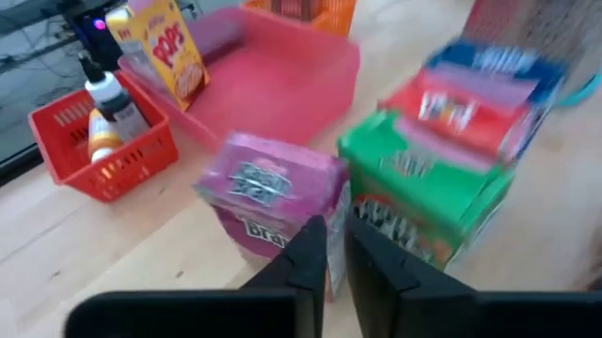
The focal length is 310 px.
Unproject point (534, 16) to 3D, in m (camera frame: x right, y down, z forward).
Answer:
(0.219, -0.148, 0.286)

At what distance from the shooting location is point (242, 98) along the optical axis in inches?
15.94

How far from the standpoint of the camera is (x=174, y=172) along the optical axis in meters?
0.33

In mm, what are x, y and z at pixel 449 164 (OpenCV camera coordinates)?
(69, -3, 143)

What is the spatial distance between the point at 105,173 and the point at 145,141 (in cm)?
4.7

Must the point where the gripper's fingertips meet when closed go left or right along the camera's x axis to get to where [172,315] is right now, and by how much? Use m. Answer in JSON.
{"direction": "left", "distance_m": 0.026}

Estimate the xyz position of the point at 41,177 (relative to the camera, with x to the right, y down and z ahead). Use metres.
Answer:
(-0.308, 0.007, 0.354)

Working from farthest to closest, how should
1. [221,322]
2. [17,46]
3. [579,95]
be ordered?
[17,46]
[579,95]
[221,322]

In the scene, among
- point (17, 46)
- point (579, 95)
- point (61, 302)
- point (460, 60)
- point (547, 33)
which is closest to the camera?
point (460, 60)

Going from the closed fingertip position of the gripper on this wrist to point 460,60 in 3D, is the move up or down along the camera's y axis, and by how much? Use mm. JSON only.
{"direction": "up", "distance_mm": 91}

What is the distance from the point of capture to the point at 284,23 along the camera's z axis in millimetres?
382

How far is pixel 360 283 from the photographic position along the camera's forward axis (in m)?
0.08

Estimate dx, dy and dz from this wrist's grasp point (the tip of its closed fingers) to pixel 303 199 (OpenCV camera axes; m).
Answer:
(-0.010, -0.007, 0.029)

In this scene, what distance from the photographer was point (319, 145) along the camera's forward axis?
33.2 cm

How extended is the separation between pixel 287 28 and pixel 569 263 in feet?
1.20

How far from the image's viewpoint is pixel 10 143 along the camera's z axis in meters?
1.79

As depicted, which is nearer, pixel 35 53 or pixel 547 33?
pixel 547 33

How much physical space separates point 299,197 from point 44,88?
2.80m

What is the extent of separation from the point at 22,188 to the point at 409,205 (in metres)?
0.43

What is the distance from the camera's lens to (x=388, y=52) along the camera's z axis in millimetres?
432

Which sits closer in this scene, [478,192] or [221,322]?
[221,322]

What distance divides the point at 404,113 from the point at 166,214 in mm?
240

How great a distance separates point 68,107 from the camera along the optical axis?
356 mm

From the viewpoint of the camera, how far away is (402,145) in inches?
6.10

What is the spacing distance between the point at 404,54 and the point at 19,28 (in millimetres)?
2423

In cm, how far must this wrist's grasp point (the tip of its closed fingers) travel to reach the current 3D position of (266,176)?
5.1

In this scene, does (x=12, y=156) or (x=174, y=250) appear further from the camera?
(x=12, y=156)
